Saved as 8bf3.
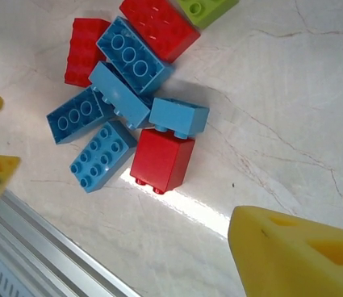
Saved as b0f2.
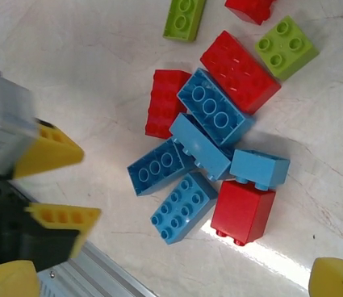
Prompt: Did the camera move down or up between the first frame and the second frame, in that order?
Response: up

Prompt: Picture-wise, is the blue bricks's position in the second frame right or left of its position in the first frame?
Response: right

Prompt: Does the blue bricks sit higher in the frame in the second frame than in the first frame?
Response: no

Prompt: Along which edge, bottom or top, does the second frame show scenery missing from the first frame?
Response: top

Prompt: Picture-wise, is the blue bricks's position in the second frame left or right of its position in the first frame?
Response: right

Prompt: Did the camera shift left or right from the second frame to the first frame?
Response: right

